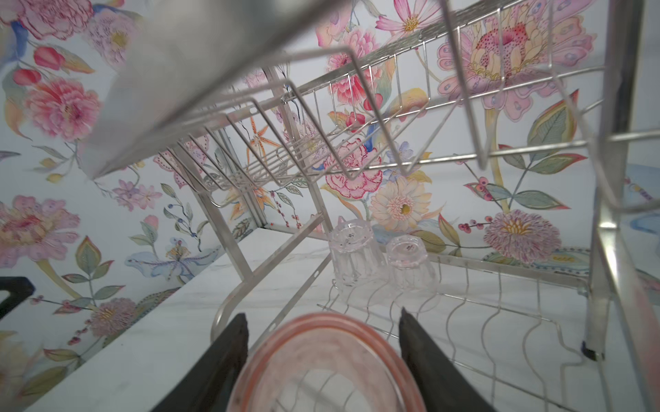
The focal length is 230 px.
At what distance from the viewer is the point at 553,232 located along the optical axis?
337mm

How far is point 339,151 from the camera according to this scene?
0.52 metres

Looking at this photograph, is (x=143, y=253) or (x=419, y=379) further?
(x=143, y=253)

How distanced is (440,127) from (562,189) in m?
0.17

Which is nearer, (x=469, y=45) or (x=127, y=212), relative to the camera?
(x=469, y=45)

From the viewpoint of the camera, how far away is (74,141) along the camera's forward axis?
53.2 cm

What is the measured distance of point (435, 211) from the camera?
0.44m

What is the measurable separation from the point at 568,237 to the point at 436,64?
0.30 metres

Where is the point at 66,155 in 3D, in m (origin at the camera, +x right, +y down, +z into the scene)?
(-0.578, -0.083, 0.525)

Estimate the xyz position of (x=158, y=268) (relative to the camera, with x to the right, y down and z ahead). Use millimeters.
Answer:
(-459, 196, 655)

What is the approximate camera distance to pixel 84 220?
1.795 feet

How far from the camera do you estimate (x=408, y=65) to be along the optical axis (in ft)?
1.17

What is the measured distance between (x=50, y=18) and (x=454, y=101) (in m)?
0.84

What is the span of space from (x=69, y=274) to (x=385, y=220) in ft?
2.40

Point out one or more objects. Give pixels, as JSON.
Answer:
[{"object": "pink-tinted cup", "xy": [328, 364]}]

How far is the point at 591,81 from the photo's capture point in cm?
25.7

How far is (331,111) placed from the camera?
0.48 meters

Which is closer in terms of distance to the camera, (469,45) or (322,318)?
(322,318)
